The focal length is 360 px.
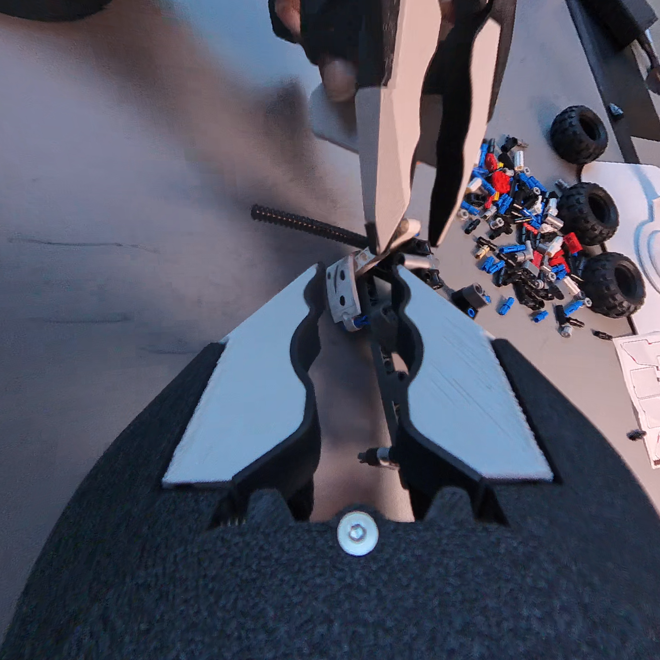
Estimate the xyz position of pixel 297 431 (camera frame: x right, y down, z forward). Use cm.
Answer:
(-0.6, 2.0, 7.3)

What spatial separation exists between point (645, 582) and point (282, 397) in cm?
6.7

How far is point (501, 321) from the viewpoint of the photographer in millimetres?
251

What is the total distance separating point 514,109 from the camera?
0.30 m

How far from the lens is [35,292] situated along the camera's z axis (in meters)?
0.17

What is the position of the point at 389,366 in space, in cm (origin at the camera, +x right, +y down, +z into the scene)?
(3.0, 1.7, 17.3)

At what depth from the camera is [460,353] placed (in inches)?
3.48

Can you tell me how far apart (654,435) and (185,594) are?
1.207 feet

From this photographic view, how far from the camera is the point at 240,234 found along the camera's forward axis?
0.20 m

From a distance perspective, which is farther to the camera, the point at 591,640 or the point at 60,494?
the point at 60,494

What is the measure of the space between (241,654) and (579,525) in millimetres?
51

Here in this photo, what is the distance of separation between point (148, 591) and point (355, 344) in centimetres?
16.8

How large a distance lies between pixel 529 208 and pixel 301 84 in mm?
205

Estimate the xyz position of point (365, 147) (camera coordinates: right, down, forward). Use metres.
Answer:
(0.014, -0.071, 0.133)

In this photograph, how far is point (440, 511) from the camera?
0.06 meters

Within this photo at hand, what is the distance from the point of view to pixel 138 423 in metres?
0.08

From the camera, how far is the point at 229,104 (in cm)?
21.5

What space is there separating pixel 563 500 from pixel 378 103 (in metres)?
0.13

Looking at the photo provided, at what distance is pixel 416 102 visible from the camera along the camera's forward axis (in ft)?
0.42
